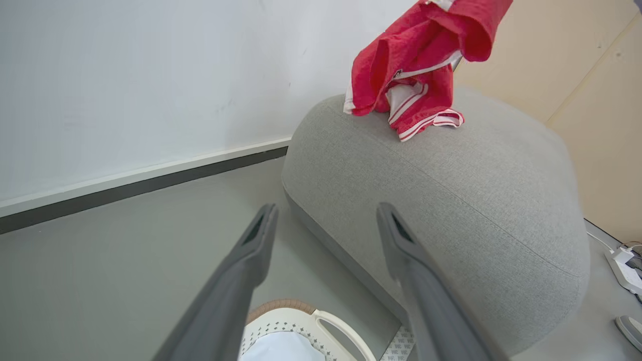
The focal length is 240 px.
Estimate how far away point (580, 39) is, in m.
1.02
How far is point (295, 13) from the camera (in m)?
0.57
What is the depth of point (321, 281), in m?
0.55
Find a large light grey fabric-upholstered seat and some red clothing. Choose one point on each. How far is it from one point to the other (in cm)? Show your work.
Large light grey fabric-upholstered seat: at (475, 181), depth ≈ 37.3 cm
Red clothing: at (402, 70), depth ≈ 39.9 cm
Difference in the image plane ≈ 21.1 cm
Depth difference = 39.9 - 37.3 = 2.6 cm
Straight-line distance = √(difference in the image plane² + depth difference²) = √(21.1² + 2.6²) = 21.3 cm
